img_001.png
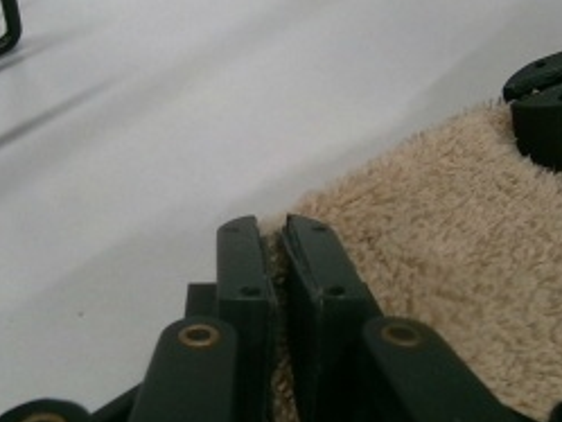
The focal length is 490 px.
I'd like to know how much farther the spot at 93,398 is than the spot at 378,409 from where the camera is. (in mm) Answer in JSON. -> {"value_mm": 37}
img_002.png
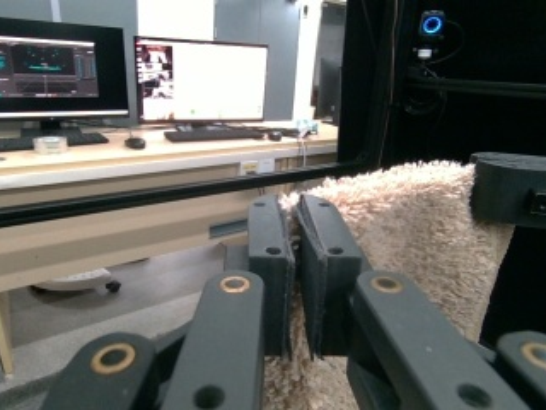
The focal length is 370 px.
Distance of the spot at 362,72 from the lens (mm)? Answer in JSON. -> {"value_mm": 1333}
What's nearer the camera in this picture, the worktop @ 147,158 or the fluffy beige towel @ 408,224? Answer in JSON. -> {"value": "fluffy beige towel"}
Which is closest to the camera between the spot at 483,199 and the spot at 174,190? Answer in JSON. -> {"value": "spot at 483,199"}
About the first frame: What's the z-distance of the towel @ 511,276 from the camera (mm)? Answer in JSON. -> {"value_mm": 120}
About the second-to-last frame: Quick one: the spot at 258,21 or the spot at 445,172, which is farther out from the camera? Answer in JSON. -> {"value": "spot at 258,21"}
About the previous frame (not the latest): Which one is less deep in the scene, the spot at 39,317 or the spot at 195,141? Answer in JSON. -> {"value": "spot at 39,317"}
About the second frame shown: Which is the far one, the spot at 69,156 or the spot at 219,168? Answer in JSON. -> {"value": "spot at 219,168"}
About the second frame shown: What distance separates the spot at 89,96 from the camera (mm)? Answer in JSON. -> {"value_mm": 1443}
